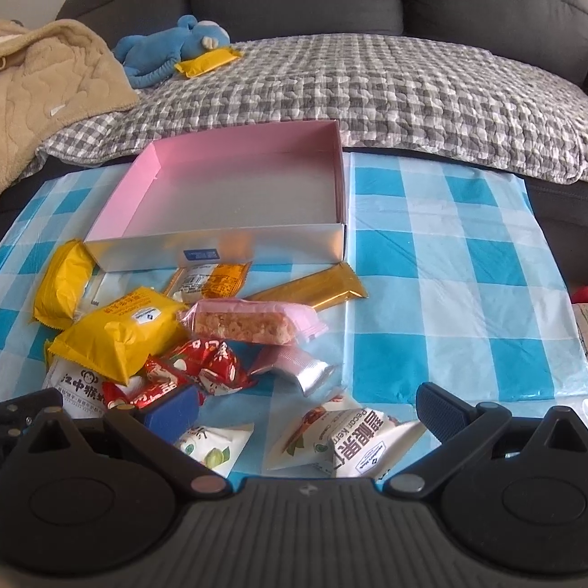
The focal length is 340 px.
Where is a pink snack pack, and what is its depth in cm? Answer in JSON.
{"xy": [268, 323], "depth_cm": 21.6}
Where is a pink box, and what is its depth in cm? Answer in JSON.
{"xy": [253, 192], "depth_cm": 35.7}
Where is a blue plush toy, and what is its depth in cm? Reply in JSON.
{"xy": [150, 58], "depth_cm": 54.5}
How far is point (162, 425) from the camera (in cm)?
9.5
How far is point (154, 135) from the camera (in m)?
0.42
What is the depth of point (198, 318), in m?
0.23
